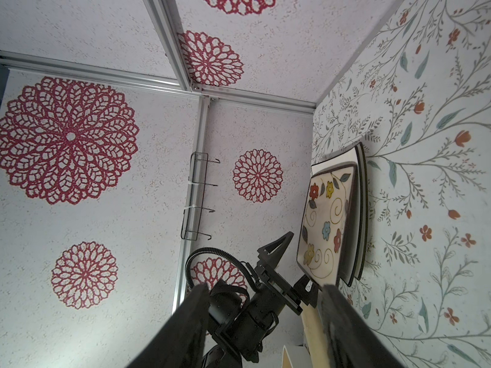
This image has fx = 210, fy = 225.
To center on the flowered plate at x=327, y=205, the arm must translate right.
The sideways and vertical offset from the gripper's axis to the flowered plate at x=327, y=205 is 13.1 cm to the right and 14.6 cm down.
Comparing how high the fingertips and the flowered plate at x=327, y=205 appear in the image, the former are lower.
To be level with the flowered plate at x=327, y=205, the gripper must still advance 29.2 cm.
